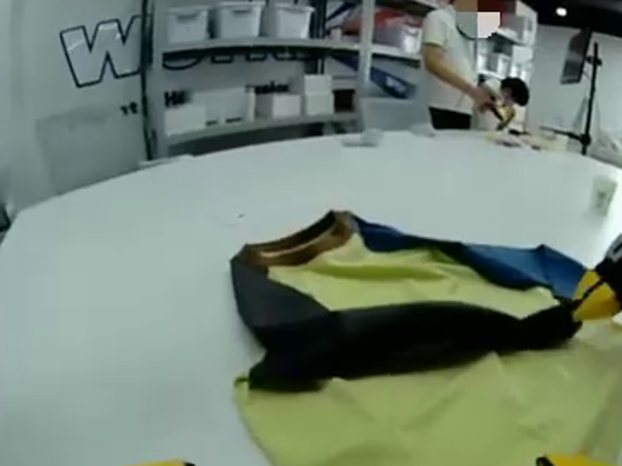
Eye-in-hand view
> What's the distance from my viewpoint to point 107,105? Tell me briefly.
2.20 metres.
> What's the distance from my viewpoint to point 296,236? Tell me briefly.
0.46 metres.
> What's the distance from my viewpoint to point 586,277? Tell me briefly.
0.27 metres.
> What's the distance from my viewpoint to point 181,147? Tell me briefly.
2.52 metres.
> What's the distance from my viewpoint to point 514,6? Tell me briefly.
3.70 metres.
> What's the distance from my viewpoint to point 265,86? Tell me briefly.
2.88 metres.
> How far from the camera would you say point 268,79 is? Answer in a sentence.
It's roughly 2.87 metres from the lens.
